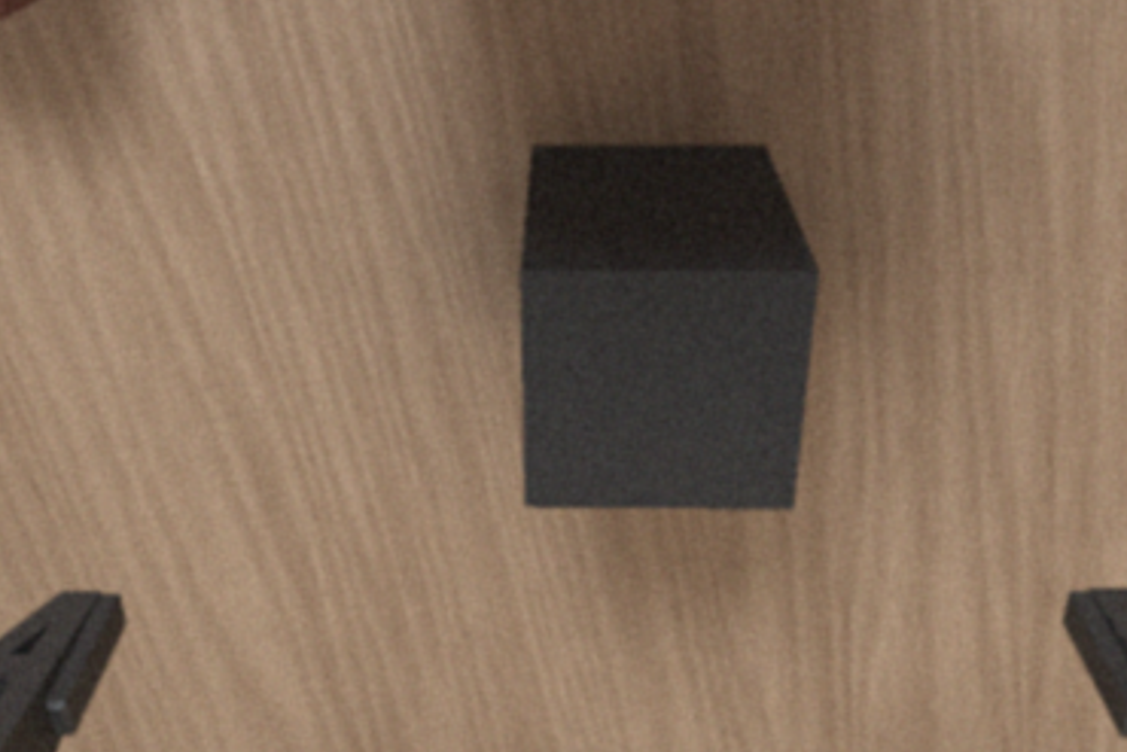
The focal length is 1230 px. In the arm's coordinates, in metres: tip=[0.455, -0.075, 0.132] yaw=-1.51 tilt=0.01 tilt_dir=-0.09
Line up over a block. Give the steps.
Block: at (662, 330)
Where the gripper would land: (584, 443)
Gap right in the picture: about 0.010 m
Gap up in the picture: about 0.015 m
Picture right, in the arm's axes = (cos(yaw), sin(yaw)) = (cos(-1.51), sin(-1.51)) = (0.061, -0.998)
Picture up, in the arm's axes = (-sin(yaw), cos(yaw)) = (0.998, 0.061)
Move = gap right * picture right + gap up * picture up = 0.010 * (0.061, -0.998) + 0.015 * (0.998, 0.061) = (0.016, -0.009) m
New position = tip + move = (0.455, -0.075) + (0.016, -0.009) = (0.471, -0.084) m
Distance to move = sqrt(0.016^2 + (-0.009)^2) = 0.018 m
Lined up already (within 0.02 m)? 0.018 < 0.02, so yes
